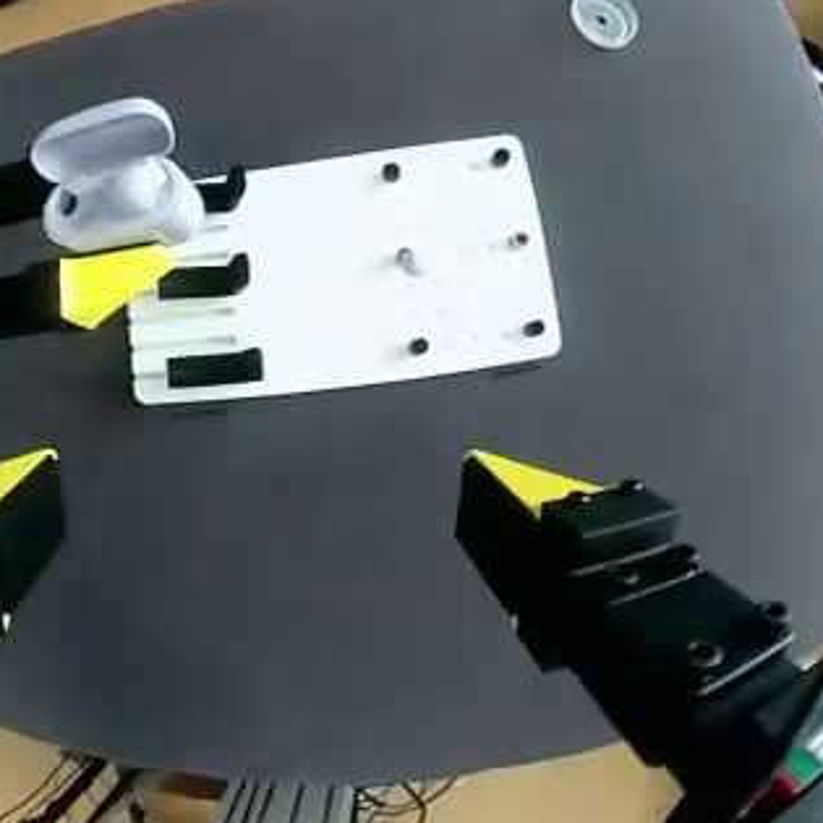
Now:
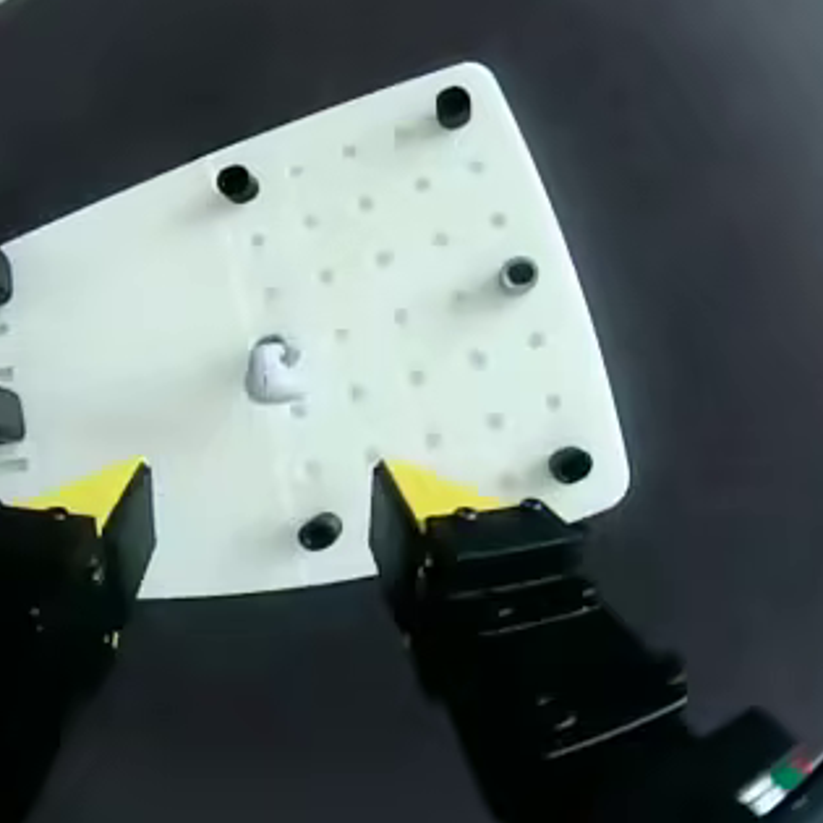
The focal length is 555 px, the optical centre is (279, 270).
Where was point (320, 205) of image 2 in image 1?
[431, 191]
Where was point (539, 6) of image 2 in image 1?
[551, 109]
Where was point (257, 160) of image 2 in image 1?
[402, 163]
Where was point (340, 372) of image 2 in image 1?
[433, 270]
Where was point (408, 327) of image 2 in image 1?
[467, 255]
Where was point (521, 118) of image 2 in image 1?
[532, 170]
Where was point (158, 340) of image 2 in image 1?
[337, 245]
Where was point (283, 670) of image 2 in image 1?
[384, 435]
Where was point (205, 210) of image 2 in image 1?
[374, 182]
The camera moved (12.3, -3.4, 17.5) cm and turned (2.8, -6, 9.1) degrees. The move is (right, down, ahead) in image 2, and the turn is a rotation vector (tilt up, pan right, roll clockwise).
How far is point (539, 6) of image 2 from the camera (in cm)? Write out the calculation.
Match in image 1: (551, 109)
Lens distortion: too large to triangulate
Estimated depth ≈ 18.9 cm
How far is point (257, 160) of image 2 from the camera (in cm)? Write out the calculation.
Match in image 1: (402, 163)
Lens distortion: small
Corrected for the turn = (402, 163) rotated by (-2.8, 6, -9.1) degrees = (446, 165)
Shift in x = 446 - 257 = 189 px
Pixels from centre = 446 - 279 = 167 px
Depth = (focal length · move right - pixels from centre · move ahead) / shift = (555 · 12.3 - 167 · 17.5) / 189 = (6826.5 - 2922.5) / 189 = 3904 / 189 = 20.7 cm
